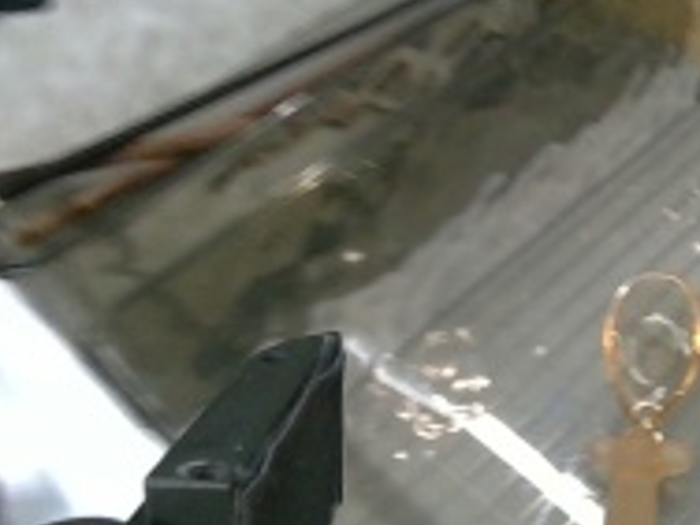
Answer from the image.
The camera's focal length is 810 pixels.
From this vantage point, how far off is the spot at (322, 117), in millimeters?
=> Maybe 226mm.
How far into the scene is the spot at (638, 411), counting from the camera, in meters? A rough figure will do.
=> The camera is 0.21m from the spot at (638, 411).
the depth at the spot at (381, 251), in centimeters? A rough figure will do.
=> Maybe 23cm.
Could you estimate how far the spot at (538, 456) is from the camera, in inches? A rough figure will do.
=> The camera is 8in from the spot at (538, 456).
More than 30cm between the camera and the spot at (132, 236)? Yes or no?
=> No.
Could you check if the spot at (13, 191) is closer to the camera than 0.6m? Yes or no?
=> Yes.
